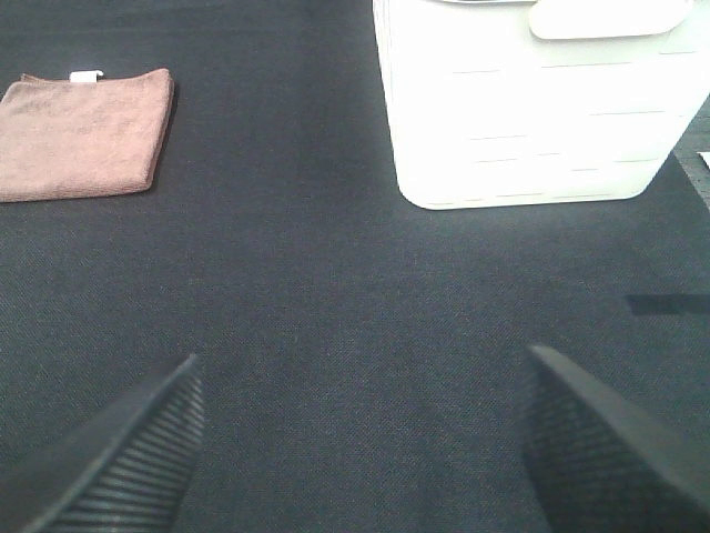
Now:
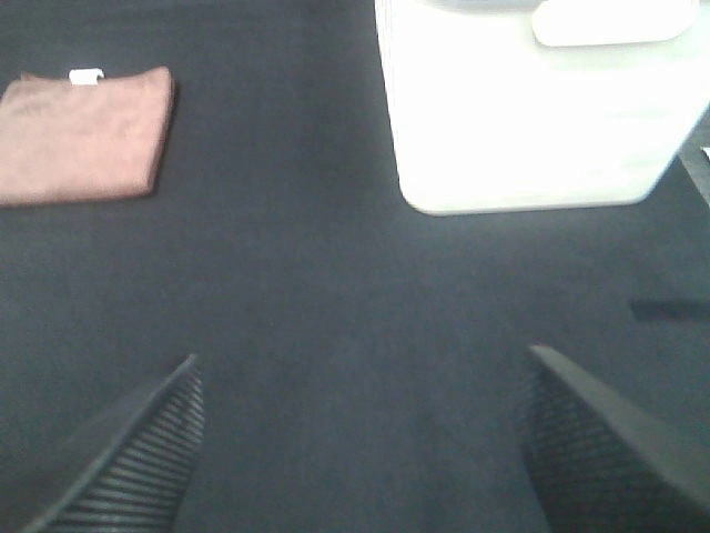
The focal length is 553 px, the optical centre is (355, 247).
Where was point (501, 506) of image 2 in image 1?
[500, 497]
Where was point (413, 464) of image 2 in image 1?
[411, 456]
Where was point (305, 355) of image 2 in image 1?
[303, 349]
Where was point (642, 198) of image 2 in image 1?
[638, 193]
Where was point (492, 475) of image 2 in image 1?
[490, 466]
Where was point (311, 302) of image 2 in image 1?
[309, 296]
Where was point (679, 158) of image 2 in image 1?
[675, 156]
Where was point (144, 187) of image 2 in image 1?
[143, 184]
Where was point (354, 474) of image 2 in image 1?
[352, 466]
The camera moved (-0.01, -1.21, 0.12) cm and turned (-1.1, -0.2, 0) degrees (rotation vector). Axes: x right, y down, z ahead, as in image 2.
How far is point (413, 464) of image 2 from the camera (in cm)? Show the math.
Match in image 1: (411, 456)
Lens distortion: small
Corrected for the turn = (411, 456) rotated by (1.1, 0.2, 0) degrees = (413, 444)
Disparity in y = 444 - 464 = -20 px
Pixels from centre = 444 - 247 = 197 px
Depth = (focal length · move down - pixels from centre · move ahead) / disparity = (553 · (-1.21) - 197 · 0.12) / (-20) = (-669.13 - 23.64) / (-20) = -692.77 / (-20) = 34.6 cm
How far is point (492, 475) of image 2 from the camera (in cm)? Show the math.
Match in image 1: (490, 466)
Lens distortion: small
Corrected for the turn = (490, 466) rotated by (1.1, 0.2, 0) degrees = (491, 454)
Disparity in y = 454 - 475 = -21 px
Pixels from centre = 454 - 247 = 207 px
Depth = (focal length · move down - pixels from centre · move ahead) / disparity = (553 · (-1.21) - 207 · 0.12) / (-21) = (-669.13 - 24.84) / (-21) = -693.97 / (-21) = 33.0 cm
